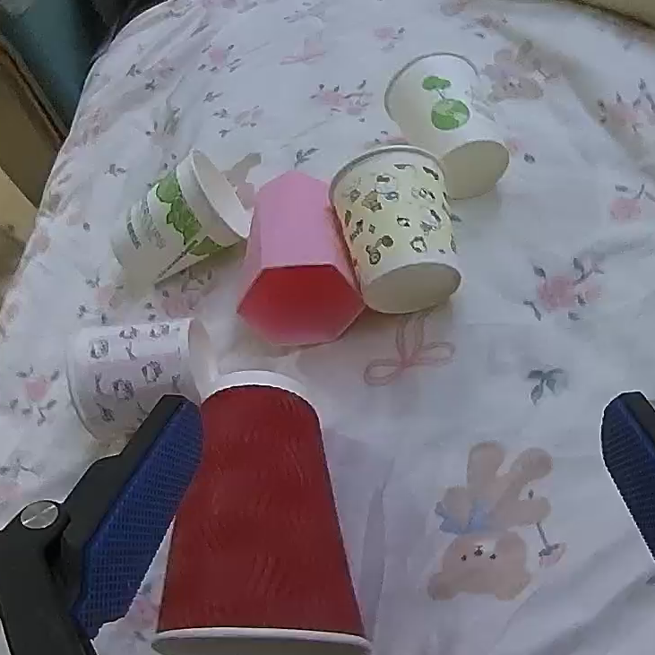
Prompt: Could you tell me how far apart the dark red ribbed paper cup @ (256, 570) and the pink cup @ (301, 290) really are? Reply in plain English.
Response: The real-world distance between the dark red ribbed paper cup @ (256, 570) and the pink cup @ (301, 290) is approximately 0.148 m.

Prompt: Which is further off, the dark red ribbed paper cup @ (256, 570) or the pink cup @ (301, 290)? Reply in plain English.
Response: Of the dark red ribbed paper cup @ (256, 570) and the pink cup @ (301, 290), the one with the larger depth is the pink cup.

Prompt: how wide the pink cup @ (301, 290) is? Reply in plain English.
Response: The pink cup @ (301, 290) measures 0.054 m across.

